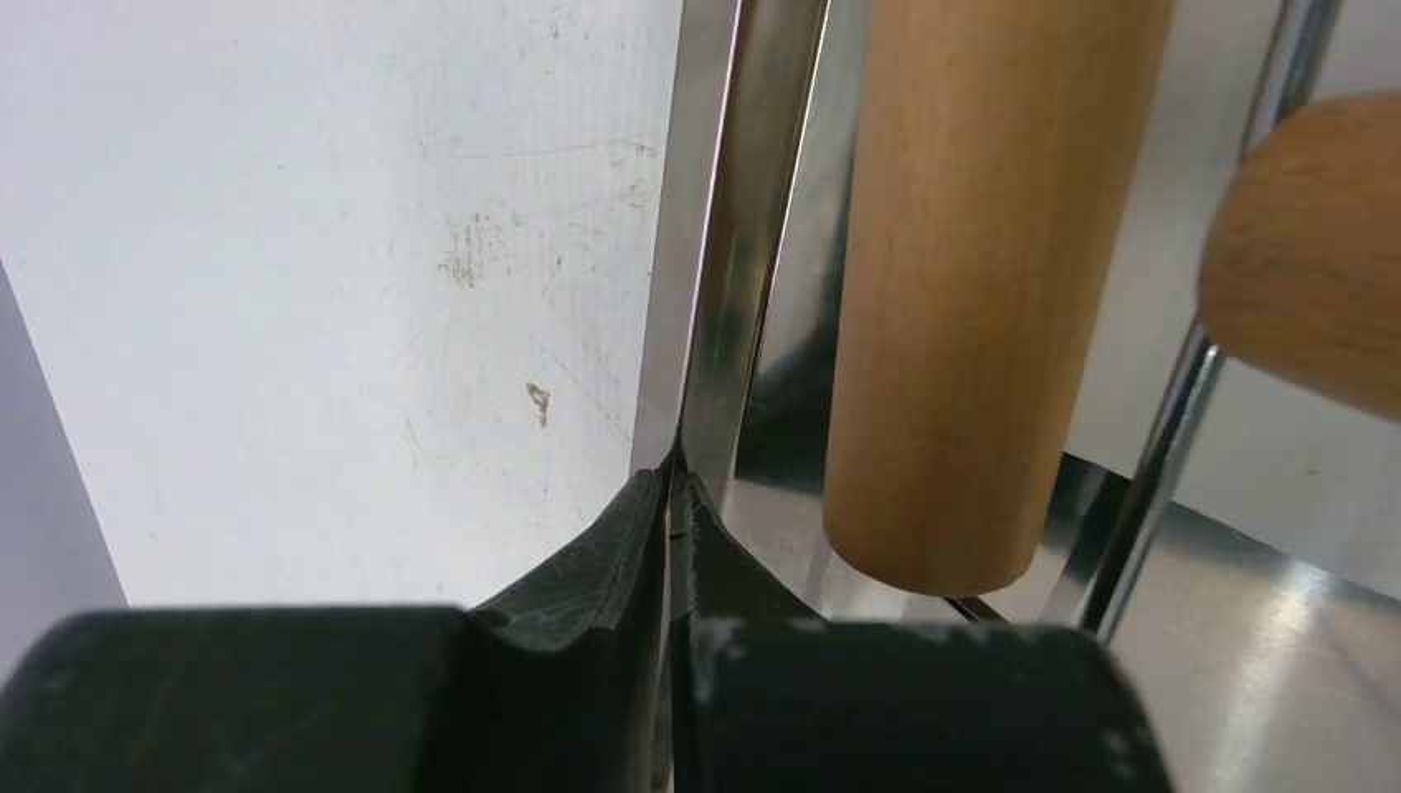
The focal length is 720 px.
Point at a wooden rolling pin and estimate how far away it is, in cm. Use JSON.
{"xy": [1008, 81], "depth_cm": 7.4}
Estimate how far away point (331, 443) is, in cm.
22.7
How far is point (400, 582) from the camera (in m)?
0.238
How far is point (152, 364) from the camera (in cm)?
26.5
